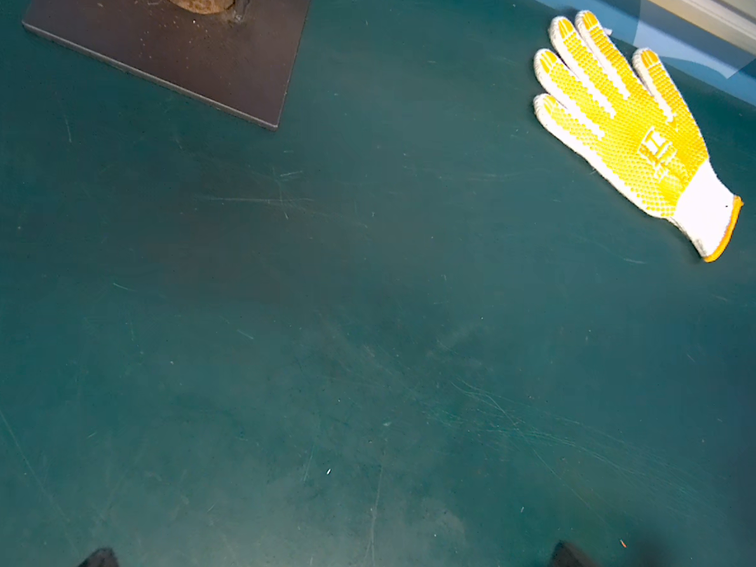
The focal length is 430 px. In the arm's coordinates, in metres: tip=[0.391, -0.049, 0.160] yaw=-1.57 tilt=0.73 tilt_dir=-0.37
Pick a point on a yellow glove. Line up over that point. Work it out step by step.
Yellow glove: at (618, 117)
Going straight down, the gripper lands at: (251, 453)
Gap right in the image ≈ 0.288 m
Gap up in the image ≈ 0.240 m
Image right, in the arm's axes = (cos(yaw), sin(yaw)) = (cos(-1.57), sin(-1.57)) = (0.001, -1.000)
Image up, in the arm's axes = (-sin(yaw), cos(yaw)) = (1.000, 0.001)
Move = gap right × image right + gap up × image up = 0.288 × (0.001, -1.000) + 0.240 × (1.000, 0.001) = (0.240, -0.288) m
Goal = tip + move = (0.391, -0.049) + (0.240, -0.288) = (0.631, -0.337) m
Length of the move = √(0.240² + (-0.288)²) = 0.375 m
Lined up before moving (within 0.02 m)? 0.375 ≥ 0.02, so no
